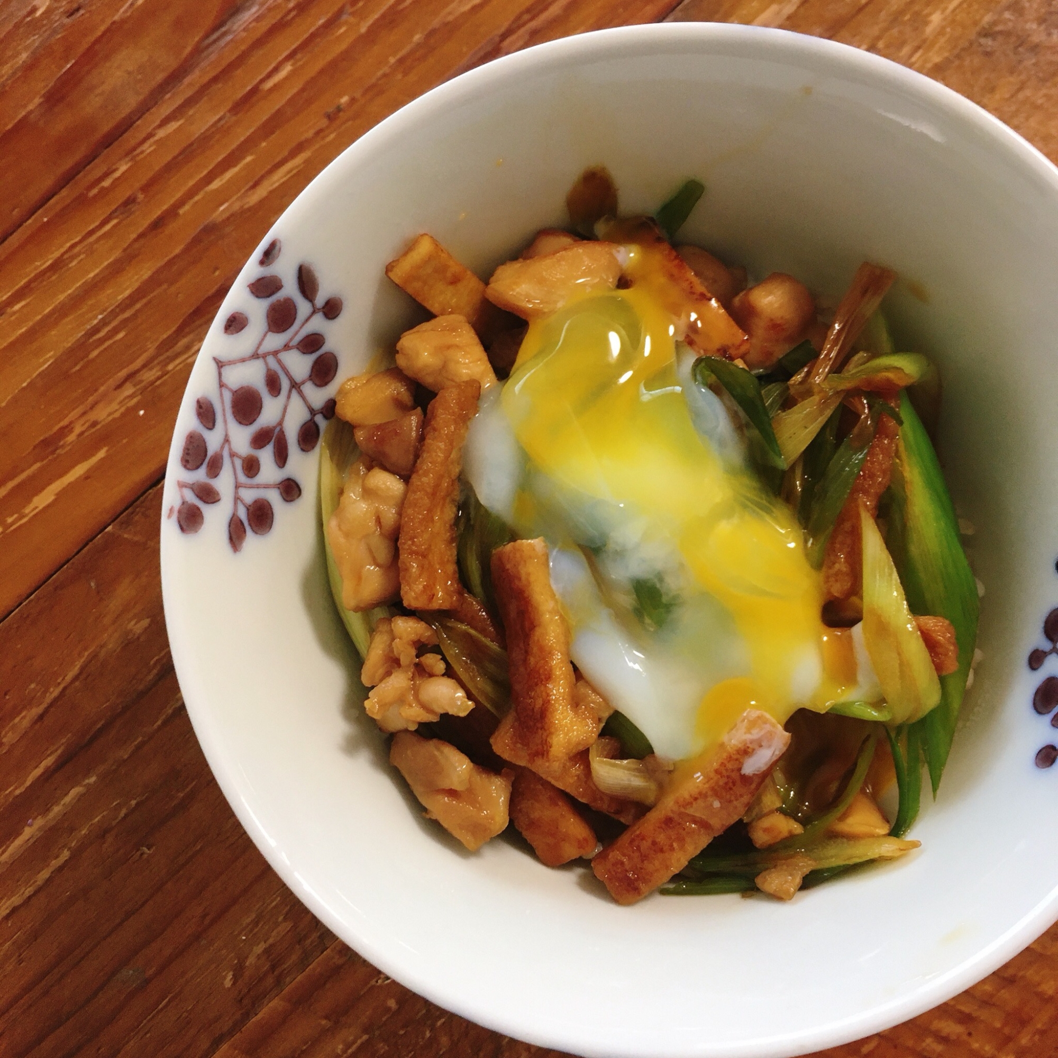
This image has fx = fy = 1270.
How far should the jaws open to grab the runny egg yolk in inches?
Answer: Something like 1.4 inches.
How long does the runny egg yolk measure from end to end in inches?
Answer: Best guess, 3.0 inches.
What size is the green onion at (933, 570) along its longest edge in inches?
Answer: I make the green onion at (933, 570) about 2.6 inches.
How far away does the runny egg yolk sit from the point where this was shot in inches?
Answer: Around 8.1 inches.
